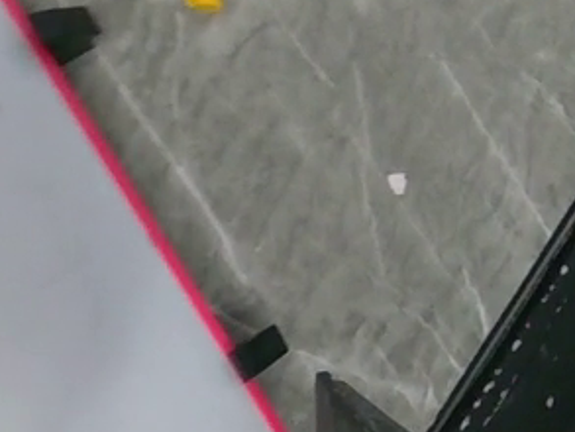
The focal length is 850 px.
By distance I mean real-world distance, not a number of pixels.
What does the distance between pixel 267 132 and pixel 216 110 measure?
0.079ft

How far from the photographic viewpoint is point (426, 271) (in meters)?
0.39

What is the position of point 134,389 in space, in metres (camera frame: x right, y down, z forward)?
(-0.055, 0.063, 0.298)

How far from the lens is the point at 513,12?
0.41m

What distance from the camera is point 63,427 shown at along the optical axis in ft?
0.90

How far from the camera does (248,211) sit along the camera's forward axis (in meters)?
0.37

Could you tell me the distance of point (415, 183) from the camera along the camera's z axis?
0.39 meters

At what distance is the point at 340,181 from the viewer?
0.38 meters

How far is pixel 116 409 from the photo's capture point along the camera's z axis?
0.29 meters

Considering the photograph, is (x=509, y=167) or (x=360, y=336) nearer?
(x=360, y=336)

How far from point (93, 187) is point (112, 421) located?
3.57 inches

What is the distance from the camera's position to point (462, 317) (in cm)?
38.7

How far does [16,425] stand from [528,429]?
232mm

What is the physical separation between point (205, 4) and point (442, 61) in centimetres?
11.0

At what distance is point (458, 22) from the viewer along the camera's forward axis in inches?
15.82

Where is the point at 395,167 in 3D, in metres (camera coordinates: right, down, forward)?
(0.046, -0.020, 0.387)

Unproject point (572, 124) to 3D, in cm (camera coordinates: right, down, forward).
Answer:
(12.7, -4.0, 41.0)

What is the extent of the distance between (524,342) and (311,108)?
141 millimetres

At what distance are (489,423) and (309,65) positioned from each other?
177 mm
